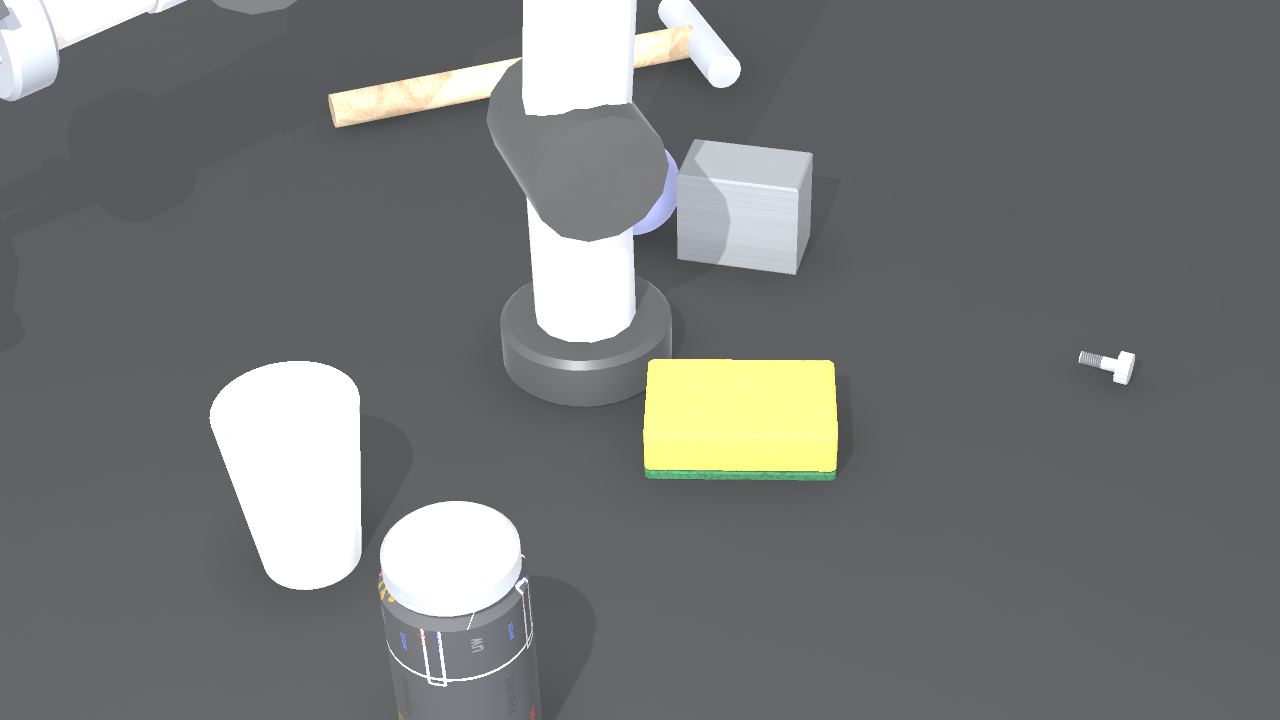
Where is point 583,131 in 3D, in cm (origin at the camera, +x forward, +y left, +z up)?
(101.5, 3.1, 12.3)

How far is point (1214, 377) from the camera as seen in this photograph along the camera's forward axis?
3.719ft

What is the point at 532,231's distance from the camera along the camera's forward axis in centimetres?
109.2

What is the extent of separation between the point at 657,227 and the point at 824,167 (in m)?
0.147

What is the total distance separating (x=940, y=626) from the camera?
3.212 ft

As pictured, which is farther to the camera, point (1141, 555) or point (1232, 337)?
point (1232, 337)

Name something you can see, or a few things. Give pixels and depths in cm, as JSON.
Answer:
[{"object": "bolt", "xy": [1111, 364], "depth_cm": 112.7}, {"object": "sponge", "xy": [740, 420], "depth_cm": 106.2}]

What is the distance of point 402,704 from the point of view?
2.912 ft

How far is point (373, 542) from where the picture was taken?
1.040m

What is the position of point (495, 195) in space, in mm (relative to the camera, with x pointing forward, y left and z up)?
(1313, 101, 115)

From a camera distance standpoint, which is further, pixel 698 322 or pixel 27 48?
pixel 698 322

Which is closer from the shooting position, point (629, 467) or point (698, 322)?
point (629, 467)

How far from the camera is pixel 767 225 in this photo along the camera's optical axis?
3.964ft

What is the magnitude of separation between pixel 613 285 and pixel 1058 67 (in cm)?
50.2

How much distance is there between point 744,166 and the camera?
3.968 ft

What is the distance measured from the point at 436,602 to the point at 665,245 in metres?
0.480

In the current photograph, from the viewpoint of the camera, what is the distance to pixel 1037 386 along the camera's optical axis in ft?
3.712

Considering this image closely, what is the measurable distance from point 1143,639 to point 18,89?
63.4 centimetres
